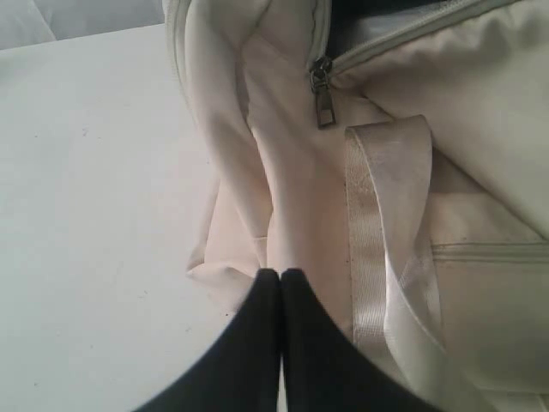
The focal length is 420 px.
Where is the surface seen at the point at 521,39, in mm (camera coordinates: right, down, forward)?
(108, -64, 186)

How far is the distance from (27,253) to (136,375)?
15.7 cm

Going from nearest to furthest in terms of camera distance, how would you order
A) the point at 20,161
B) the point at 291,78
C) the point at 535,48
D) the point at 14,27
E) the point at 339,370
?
the point at 339,370 < the point at 535,48 < the point at 291,78 < the point at 20,161 < the point at 14,27

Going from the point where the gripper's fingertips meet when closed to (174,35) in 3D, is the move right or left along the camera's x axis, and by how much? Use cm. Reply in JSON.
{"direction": "left", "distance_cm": 4.8}

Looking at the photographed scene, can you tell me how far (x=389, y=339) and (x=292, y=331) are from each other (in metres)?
0.101

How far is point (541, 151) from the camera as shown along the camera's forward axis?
0.634ft

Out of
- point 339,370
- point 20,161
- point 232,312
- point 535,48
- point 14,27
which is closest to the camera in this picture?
point 339,370

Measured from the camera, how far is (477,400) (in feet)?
0.548

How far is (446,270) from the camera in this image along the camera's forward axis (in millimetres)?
192

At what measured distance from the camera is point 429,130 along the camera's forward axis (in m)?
0.209

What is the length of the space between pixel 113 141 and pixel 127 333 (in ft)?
0.755

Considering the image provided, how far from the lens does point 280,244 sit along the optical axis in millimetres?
187

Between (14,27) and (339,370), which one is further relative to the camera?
(14,27)

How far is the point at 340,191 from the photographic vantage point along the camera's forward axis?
0.222 m

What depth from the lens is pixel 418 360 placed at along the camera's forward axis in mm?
154

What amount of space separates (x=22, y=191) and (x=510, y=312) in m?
0.403

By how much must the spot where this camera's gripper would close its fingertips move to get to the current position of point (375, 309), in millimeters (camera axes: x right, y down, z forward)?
(43, 21, 64)

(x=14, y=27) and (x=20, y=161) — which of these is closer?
(x=20, y=161)

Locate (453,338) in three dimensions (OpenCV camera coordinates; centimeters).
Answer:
(7.6, 6.4, 18.0)

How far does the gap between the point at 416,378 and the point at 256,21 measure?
17.2 centimetres

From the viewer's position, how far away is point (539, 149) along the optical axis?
19.4cm

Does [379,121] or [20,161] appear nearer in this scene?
[379,121]

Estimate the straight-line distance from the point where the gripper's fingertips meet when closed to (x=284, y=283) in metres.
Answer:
0.017

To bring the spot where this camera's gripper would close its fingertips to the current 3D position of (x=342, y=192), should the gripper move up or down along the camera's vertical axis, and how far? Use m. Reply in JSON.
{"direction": "up", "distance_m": 0.029}

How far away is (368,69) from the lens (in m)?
0.222

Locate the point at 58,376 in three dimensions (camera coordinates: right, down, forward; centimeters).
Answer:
(-13.0, 11.5, 25.9)

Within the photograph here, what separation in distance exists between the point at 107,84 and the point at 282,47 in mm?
387
